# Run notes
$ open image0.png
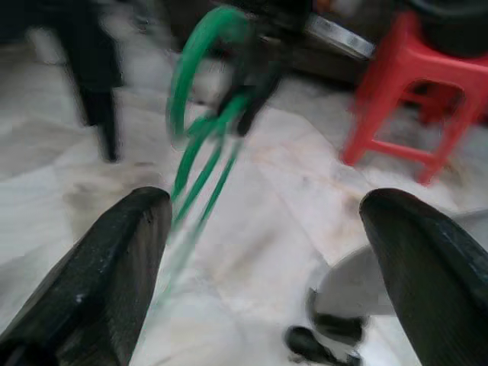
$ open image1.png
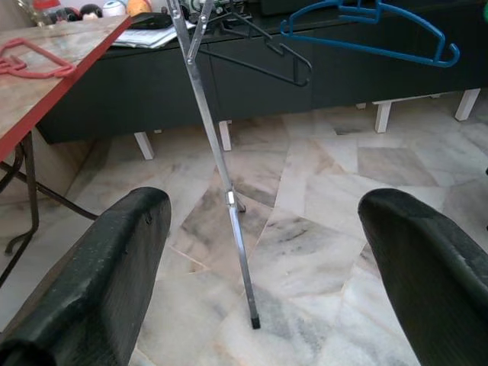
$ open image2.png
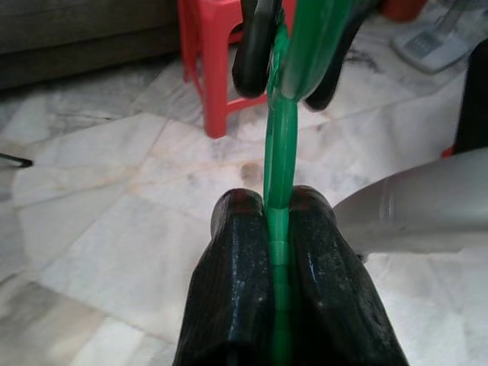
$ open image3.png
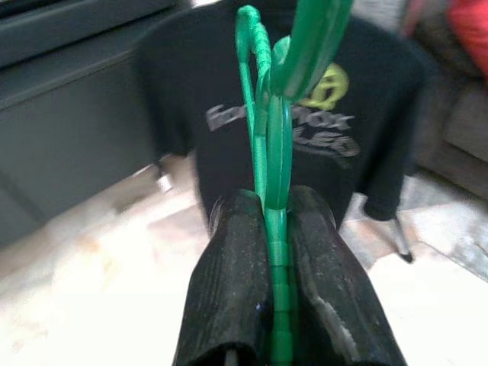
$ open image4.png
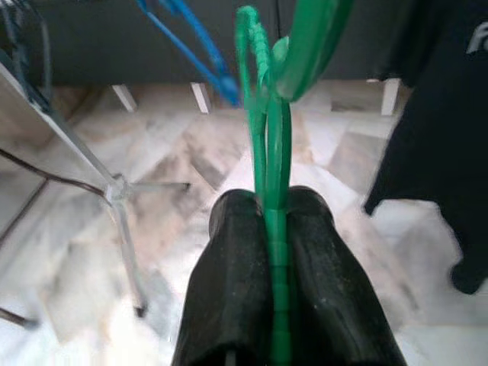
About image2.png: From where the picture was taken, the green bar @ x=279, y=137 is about 77 millimeters away.
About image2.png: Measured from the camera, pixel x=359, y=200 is 456 millimeters away.
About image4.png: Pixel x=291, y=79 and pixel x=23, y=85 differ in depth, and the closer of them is pixel x=291, y=79.
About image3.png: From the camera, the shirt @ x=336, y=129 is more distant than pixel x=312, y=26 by 361 millimeters.
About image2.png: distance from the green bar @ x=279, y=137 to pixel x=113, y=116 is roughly 1160 millimeters
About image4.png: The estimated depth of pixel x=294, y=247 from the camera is 70 millimeters.
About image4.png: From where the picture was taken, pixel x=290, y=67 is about 73 millimeters away.
